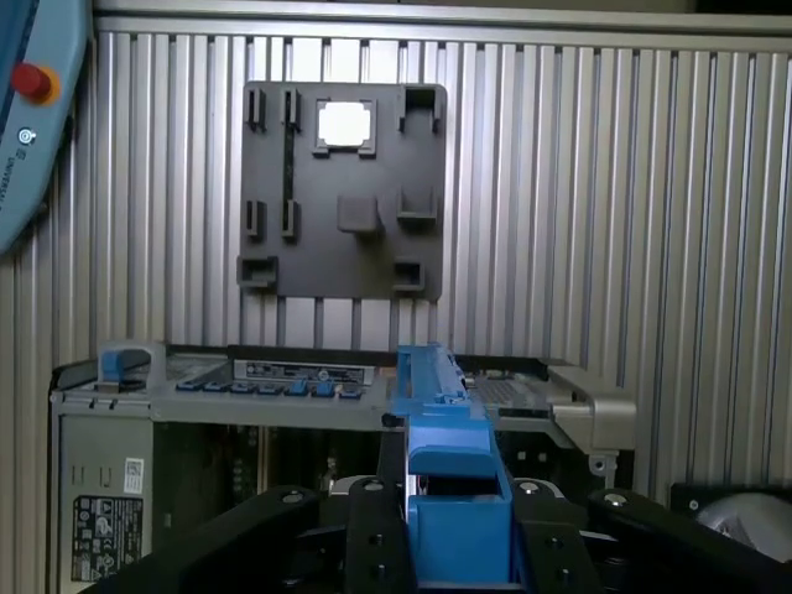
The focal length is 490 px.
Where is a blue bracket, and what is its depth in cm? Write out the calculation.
Location: (460, 532)
Edge pixels: (408, 471), (500, 459)
Apparent span = √((500 − 408)² + (471 − 459)²) = 93 px
Actual span ≈ 2.2 cm
Distance from the camera = focal length × actual span ÷ apparent span = 490 × 2.2 ÷ 93 = 11.6 cm
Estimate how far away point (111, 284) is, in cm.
50.3
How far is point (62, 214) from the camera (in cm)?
50.2
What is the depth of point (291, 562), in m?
0.106
